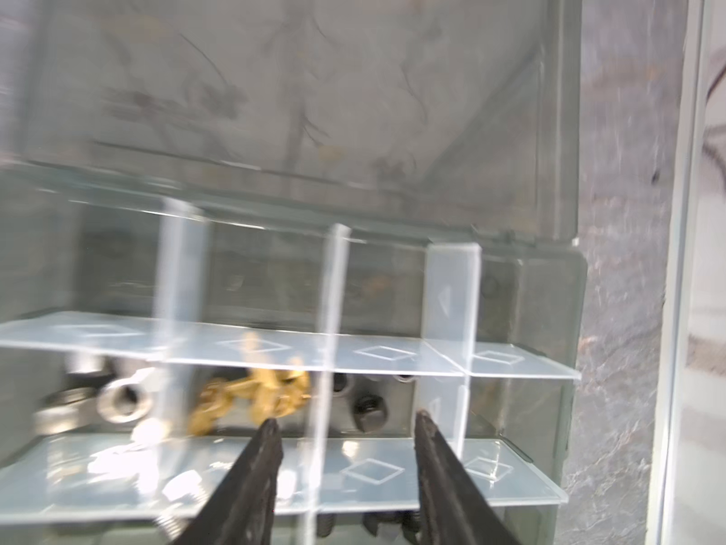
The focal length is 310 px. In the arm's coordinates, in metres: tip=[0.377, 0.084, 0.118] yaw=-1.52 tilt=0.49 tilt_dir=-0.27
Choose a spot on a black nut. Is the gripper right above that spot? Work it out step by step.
Black nut: pixel (370, 407)
Going straight down, the gripper lands at: (330, 380)
Gap right in the picture ≈ 0.033 m
Gap up in the picture ≈ -0.035 m
Picture right, in the arm's axes = (cos(yaw), sin(yaw)) = (cos(-1.52), sin(-1.52)) = (0.051, -0.999)
Picture up, in the arm's axes = (-sin(yaw), cos(yaw)) = (0.999, 0.051)
Move = gap right × picture right + gap up × picture up = 0.033 × (0.051, -0.999) + (-0.035) × (0.999, 0.051) = (-0.033, -0.035) m
Goal = tip + move = (0.377, 0.084) + (-0.033, -0.035) = (0.344, 0.049) m
Length of the move = √((-0.033)² + (-0.035)²) = 0.048 m
Lined up (within 0.02 m)? 0.048 ≥ 0.02, so no
